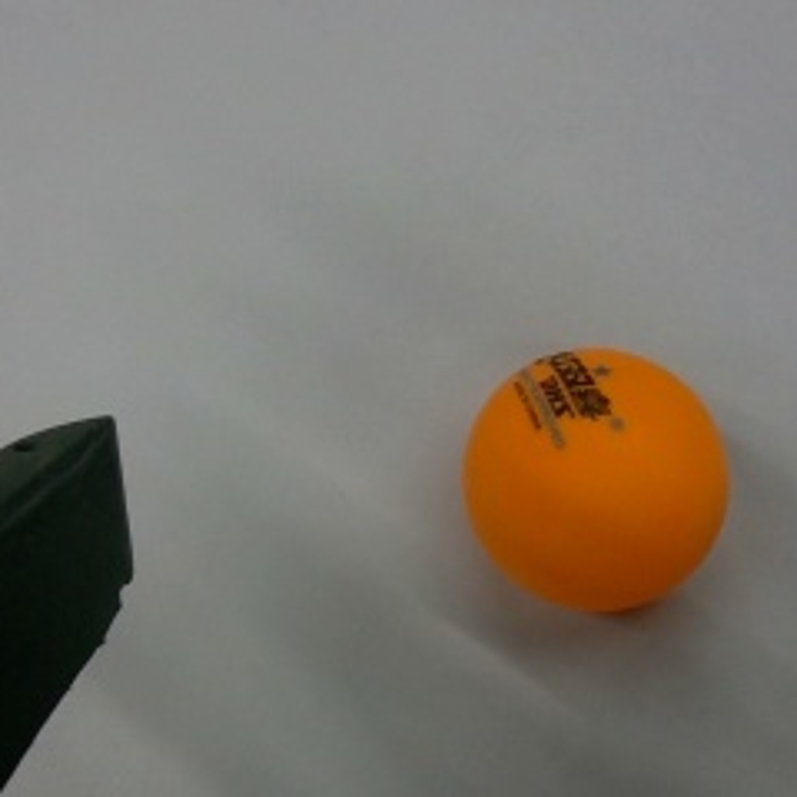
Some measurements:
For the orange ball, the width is 0.038 m.
